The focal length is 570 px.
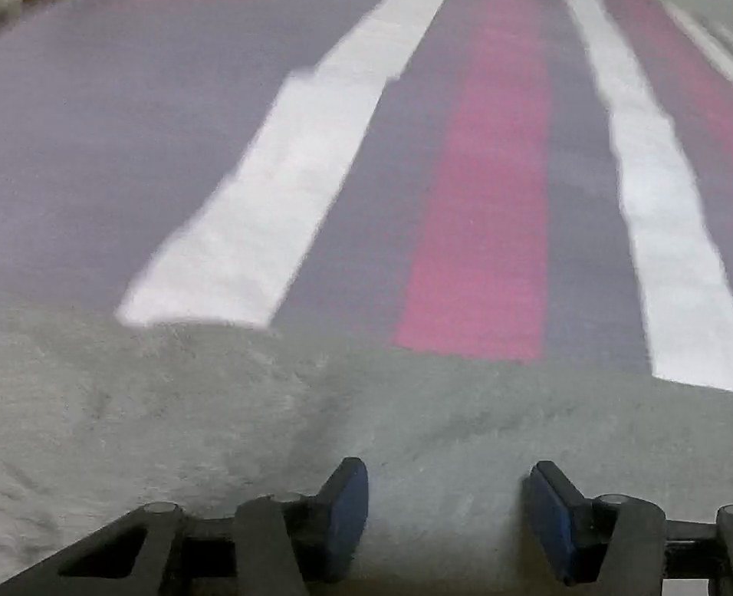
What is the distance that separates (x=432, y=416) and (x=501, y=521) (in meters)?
0.04

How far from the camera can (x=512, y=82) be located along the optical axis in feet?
1.21

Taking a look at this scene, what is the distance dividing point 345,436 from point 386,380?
0.076 ft

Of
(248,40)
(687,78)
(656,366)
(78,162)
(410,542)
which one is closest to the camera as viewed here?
(410,542)

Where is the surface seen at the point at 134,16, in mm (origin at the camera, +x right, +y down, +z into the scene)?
(-188, -219, 388)

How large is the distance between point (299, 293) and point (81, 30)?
13.03 inches

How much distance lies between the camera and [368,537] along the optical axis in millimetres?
128

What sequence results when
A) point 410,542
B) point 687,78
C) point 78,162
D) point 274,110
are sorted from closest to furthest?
point 410,542 → point 78,162 → point 274,110 → point 687,78

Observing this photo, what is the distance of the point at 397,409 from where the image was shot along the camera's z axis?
16.2 centimetres

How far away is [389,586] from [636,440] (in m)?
0.09

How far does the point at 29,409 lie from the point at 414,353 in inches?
4.68

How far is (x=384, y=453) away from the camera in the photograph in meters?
0.15

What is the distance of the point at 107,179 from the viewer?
233 mm

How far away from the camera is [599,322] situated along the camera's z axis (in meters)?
0.21

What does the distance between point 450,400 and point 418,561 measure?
54mm

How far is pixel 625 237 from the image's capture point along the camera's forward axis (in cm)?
25.1

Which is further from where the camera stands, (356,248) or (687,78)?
(687,78)

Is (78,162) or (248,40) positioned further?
(248,40)

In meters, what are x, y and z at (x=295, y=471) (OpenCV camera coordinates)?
(-0.019, 0.044, 0.143)

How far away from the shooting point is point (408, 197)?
24.7cm

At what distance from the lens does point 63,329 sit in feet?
0.55

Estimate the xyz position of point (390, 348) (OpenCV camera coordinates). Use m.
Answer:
(0.007, 0.016, 0.180)

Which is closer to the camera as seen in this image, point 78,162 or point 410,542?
point 410,542
